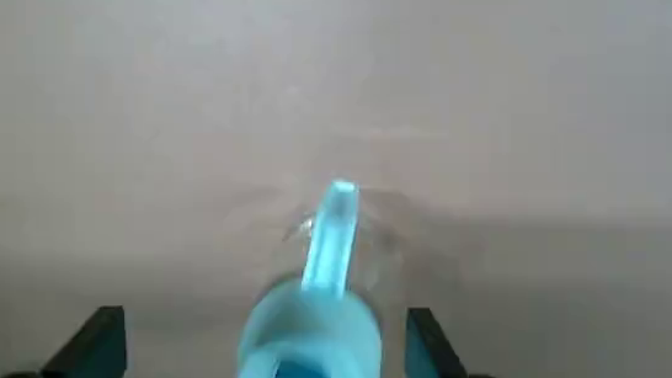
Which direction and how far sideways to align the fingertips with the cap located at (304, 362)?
Right: 0.012 m.
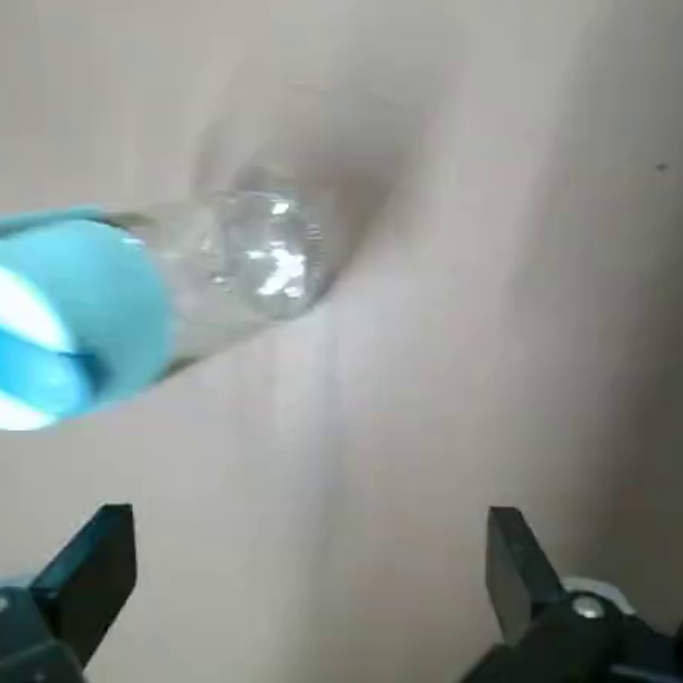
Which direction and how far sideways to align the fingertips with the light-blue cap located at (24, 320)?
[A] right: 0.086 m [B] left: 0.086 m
B
